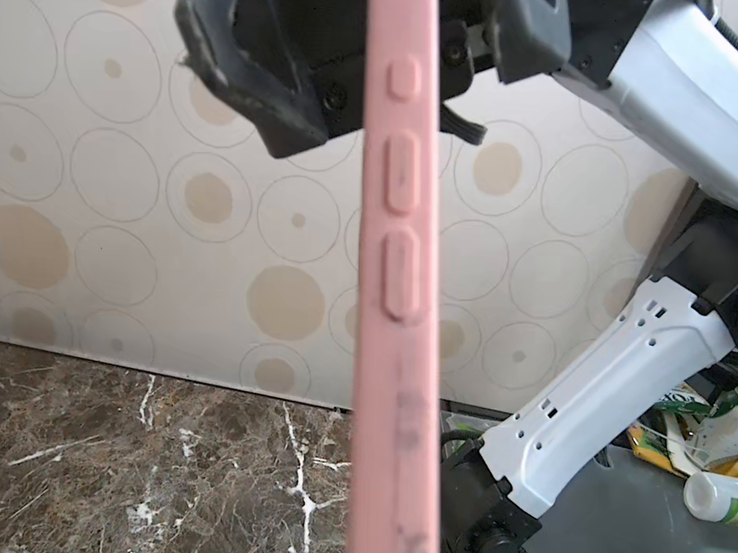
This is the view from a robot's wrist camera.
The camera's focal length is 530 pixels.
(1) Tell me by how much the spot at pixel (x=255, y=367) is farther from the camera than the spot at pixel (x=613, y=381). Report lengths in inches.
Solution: 14.5 inches behind.
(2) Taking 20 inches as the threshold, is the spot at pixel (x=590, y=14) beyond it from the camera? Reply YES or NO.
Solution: NO
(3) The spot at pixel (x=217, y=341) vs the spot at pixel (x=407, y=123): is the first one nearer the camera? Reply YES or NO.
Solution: NO
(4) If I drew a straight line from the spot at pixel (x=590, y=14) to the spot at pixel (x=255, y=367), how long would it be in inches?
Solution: Roughly 24.2 inches in a straight line.
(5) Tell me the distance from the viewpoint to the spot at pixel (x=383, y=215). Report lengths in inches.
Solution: The camera is 2.9 inches from the spot at pixel (x=383, y=215).
